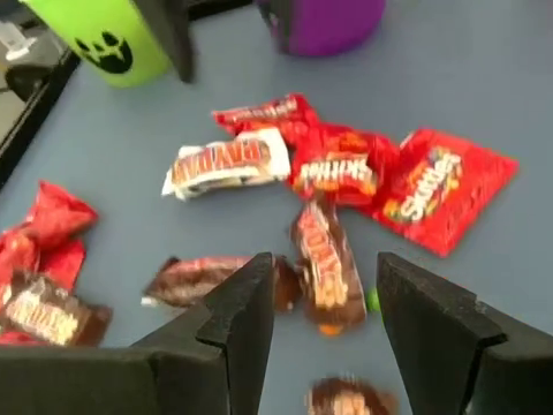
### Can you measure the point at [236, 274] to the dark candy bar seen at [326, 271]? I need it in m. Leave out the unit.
0.110

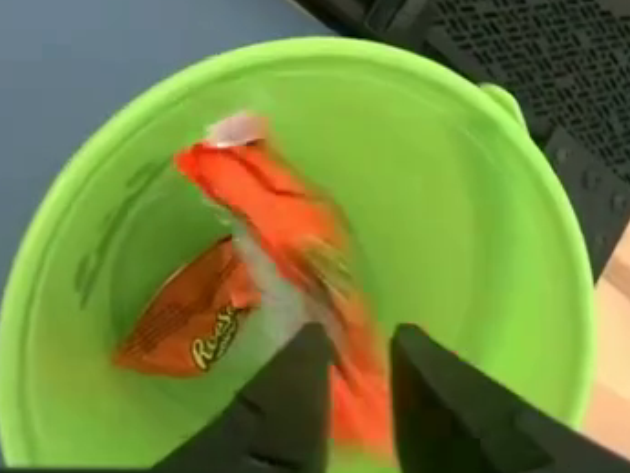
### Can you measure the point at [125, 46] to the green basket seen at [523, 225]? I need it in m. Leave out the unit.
0.160

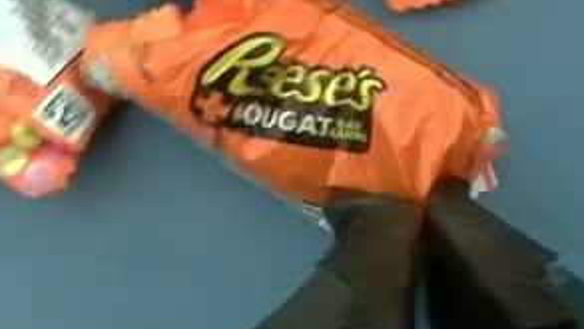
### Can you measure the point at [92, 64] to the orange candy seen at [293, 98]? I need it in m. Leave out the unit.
0.034

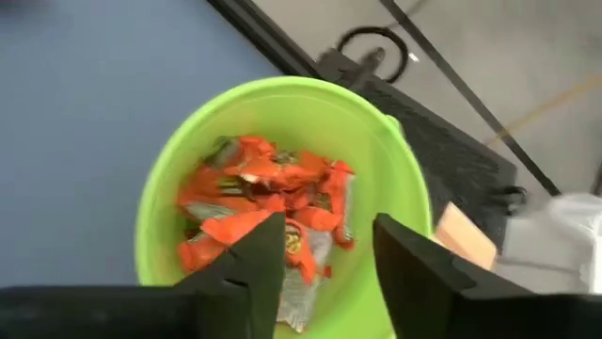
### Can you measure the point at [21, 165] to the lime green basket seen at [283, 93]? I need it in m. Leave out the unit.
0.179

